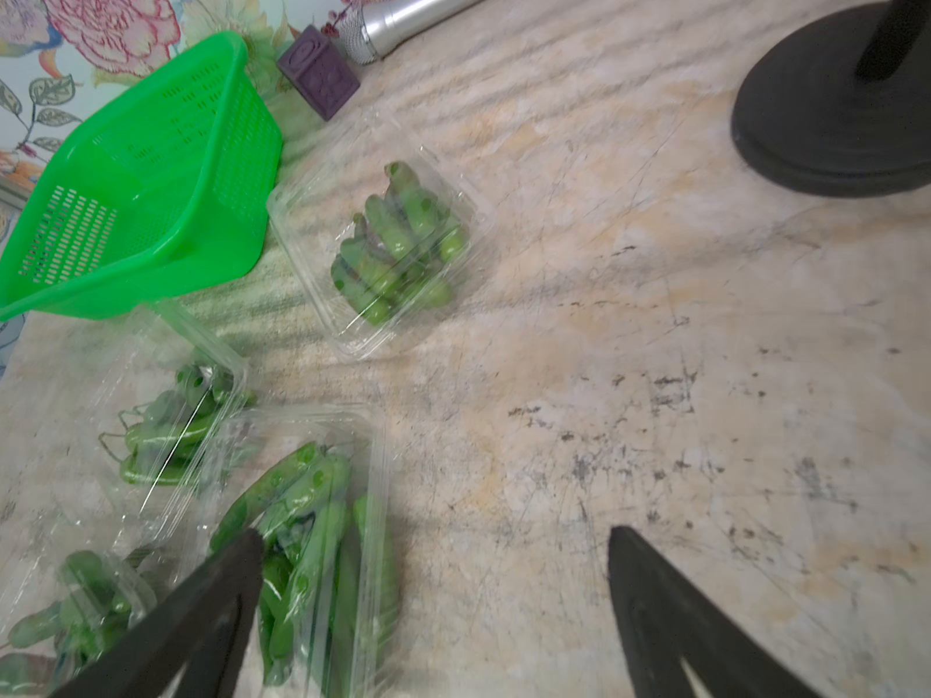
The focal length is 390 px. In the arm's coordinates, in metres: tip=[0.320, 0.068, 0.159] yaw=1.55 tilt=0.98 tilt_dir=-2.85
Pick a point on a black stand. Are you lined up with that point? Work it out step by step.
Black stand: at (871, 103)
Where the gripper would land if lowered vertically: (548, 545)
Offset right in the picture ≈ 0.200 m
Offset up in the picture ≈ 0.203 m
Picture right, in the arm's axes = (cos(yaw), sin(yaw)) = (cos(1.55), sin(1.55)) = (0.021, 1.000)
Picture up, in the arm's axes = (-sin(yaw), cos(yaw)) = (-1.000, 0.021)
Move = offset right × picture right + offset up × picture up = 0.200 × (0.021, 1.000) + 0.203 × (-1.000, 0.021) = (-0.199, 0.204) m
New position = tip + move = (0.320, 0.068) + (-0.199, 0.204) = (0.121, 0.272) m
Length of the move = √((-0.199)² + 0.204²) = 0.285 m
Lined up (within 0.02 m)? 0.285 ≥ 0.02, so no
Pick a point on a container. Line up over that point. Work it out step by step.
Container: at (414, 274)
Where the gripper would land if lowered vertically: (548, 545)
Offset right in the picture ≈ -0.071 m
Offset up in the picture ≈ 0.166 m
Picture right, in the arm's axes = (cos(yaw), sin(yaw)) = (cos(1.55), sin(1.55)) = (0.021, 1.000)
Picture up, in the arm's axes = (-sin(yaw), cos(yaw)) = (-1.000, 0.021)
Move = offset right × picture right + offset up × picture up = -0.071 × (0.021, 1.000) + 0.166 × (-1.000, 0.021) = (-0.167, -0.068) m
New position = tip + move = (0.320, 0.068) + (-0.167, -0.068) = (0.153, 0.000) m
Length of the move = √((-0.167)² + (-0.068)²) = 0.180 m
Lined up already (within 0.02 m)? 0.180 ≥ 0.02, so no
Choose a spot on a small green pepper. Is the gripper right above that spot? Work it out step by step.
Small green pepper: at (18, 675)
Where the gripper would land if lowered vertically: (548, 545)
Offset right in the picture ≈ -0.366 m
Offset up in the picture ≈ -0.082 m
Picture right, in the arm's axes = (cos(yaw), sin(yaw)) = (cos(1.55), sin(1.55)) = (0.021, 1.000)
Picture up, in the arm's axes = (-sin(yaw), cos(yaw)) = (-1.000, 0.021)
Move = offset right × picture right + offset up × picture up = -0.366 × (0.021, 1.000) + (-0.082) × (-1.000, 0.021) = (0.074, -0.368) m
New position = tip + move = (0.320, 0.068) + (0.074, -0.368) = (0.394, -0.300) m
Length of the move = √(0.074² + (-0.368)²) = 0.375 m
Lined up (within 0.02 m)? 0.375 ≥ 0.02, so no
